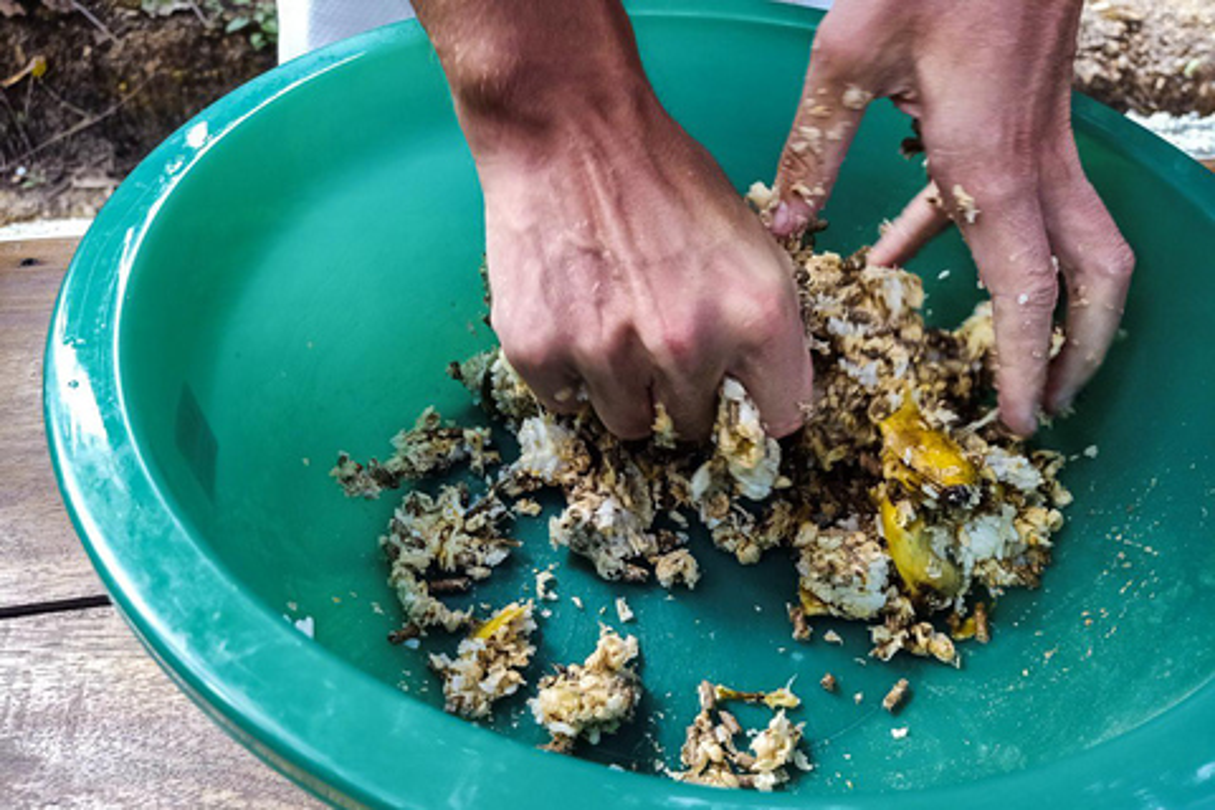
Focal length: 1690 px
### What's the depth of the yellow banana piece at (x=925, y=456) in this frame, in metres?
0.552 m

